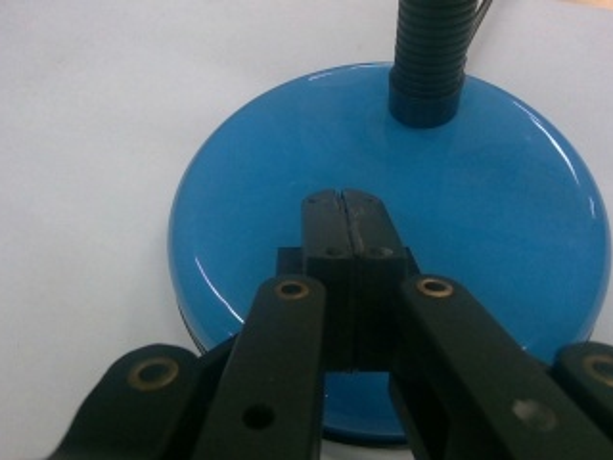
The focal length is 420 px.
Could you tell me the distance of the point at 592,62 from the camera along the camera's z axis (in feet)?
0.623

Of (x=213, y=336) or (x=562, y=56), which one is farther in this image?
(x=562, y=56)

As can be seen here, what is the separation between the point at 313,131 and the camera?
14.4 cm

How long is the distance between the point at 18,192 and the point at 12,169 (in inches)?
0.64

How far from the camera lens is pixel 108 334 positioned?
0.136 m

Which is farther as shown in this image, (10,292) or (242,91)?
(242,91)

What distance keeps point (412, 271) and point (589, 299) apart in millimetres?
56

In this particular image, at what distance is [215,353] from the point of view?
68 mm

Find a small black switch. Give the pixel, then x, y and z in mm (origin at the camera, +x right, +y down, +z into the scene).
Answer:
(292, 259), at (-3, 7, 98)

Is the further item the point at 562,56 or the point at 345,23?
the point at 345,23

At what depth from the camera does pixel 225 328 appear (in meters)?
0.110

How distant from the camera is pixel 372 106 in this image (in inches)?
5.84

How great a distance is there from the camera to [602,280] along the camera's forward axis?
11.3cm

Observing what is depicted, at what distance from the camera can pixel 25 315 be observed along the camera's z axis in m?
0.143

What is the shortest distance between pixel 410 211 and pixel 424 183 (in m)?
0.012

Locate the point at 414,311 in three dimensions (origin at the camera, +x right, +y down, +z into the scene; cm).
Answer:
(1.8, 1.4, 7.0)

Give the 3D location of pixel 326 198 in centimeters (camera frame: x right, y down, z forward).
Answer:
(0.5, -0.8, 10.8)

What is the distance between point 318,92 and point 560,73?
118 millimetres
